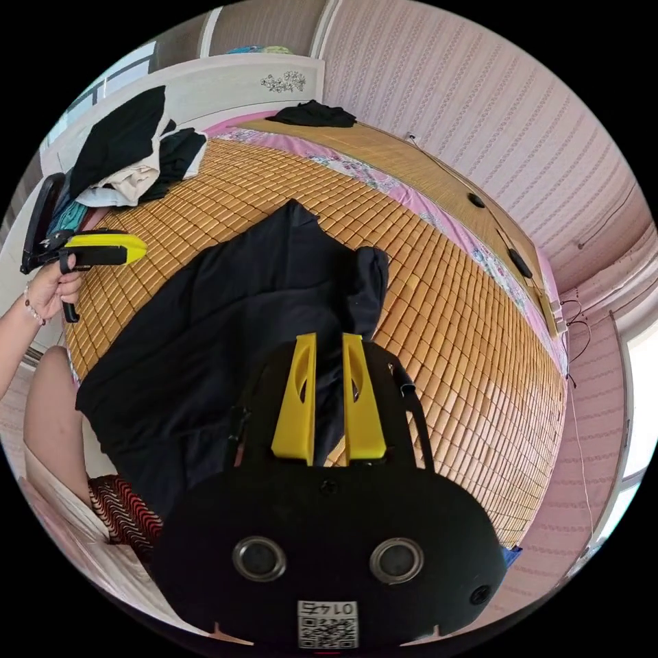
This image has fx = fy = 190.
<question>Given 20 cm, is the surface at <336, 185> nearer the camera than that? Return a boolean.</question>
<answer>false</answer>
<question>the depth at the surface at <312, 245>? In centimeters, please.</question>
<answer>31.2 cm</answer>
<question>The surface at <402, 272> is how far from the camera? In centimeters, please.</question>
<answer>33.3 cm</answer>
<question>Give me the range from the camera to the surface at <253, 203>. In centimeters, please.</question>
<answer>33.2 cm</answer>
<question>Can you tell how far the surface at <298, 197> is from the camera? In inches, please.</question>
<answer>14.1 in</answer>
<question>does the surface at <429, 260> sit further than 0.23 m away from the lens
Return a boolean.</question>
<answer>true</answer>
